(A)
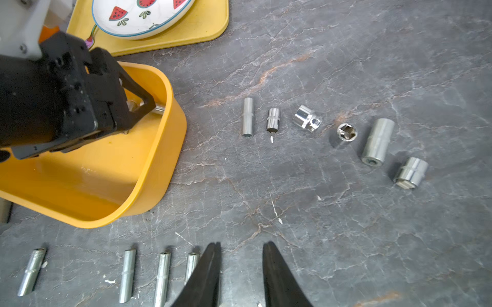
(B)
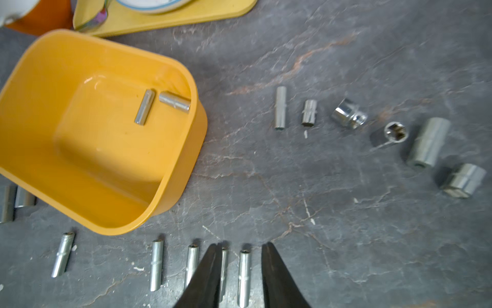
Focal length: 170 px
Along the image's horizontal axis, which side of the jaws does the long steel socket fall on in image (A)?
left
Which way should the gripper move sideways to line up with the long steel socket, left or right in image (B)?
left
